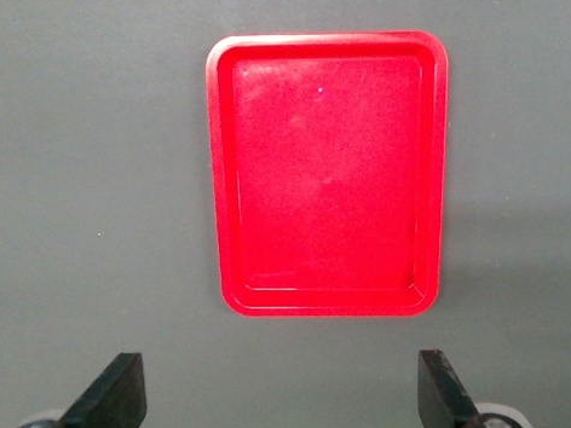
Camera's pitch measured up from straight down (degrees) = 16
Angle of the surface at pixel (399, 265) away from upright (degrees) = 89
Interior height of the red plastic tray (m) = 0.022
